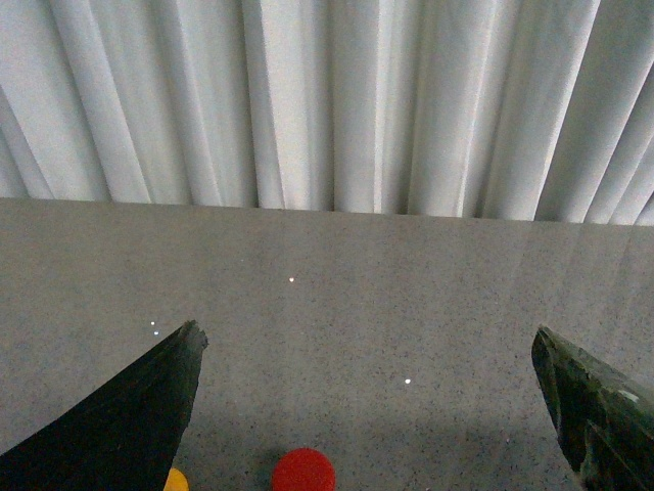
1. Give me the depth of the white pleated curtain at [328, 102]. Tell me briefly.
622 millimetres from the camera.
2. Give me the depth of pixel [65, 142]. Tell me briefly.
665 millimetres from the camera.
3. Give me the depth of the round red cap at [305, 471]. Tell me briefly.
240 millimetres from the camera.
